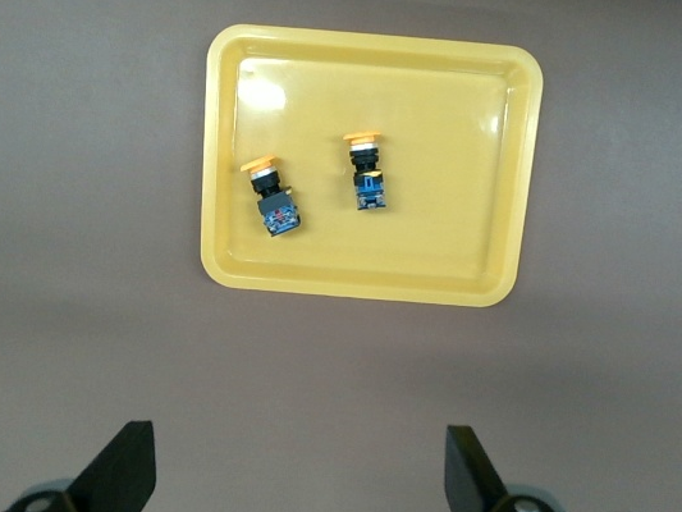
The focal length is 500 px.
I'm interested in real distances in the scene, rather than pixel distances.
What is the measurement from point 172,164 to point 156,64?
4.08 inches

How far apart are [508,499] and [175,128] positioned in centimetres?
50.3

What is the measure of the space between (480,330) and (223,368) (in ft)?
0.97

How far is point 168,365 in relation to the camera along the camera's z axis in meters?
0.57

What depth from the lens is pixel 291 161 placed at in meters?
0.53

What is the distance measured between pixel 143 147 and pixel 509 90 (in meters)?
0.39

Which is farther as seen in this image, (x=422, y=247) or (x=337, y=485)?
(x=337, y=485)

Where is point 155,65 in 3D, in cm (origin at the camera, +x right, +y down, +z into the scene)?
(-19.4, -19.9, 51.3)

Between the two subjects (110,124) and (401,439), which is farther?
(401,439)

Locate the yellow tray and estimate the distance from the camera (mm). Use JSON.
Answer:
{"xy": [435, 254], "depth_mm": 545}

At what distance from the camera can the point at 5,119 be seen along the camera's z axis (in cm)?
52.3

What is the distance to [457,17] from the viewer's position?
50.3 cm

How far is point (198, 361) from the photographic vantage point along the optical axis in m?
0.57

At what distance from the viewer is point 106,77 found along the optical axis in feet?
1.69

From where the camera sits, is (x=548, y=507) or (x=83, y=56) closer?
(x=548, y=507)

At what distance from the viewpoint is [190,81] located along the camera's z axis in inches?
20.31

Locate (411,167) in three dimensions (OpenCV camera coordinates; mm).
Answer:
(75, -95, 529)

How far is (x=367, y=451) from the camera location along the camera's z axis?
0.58 metres
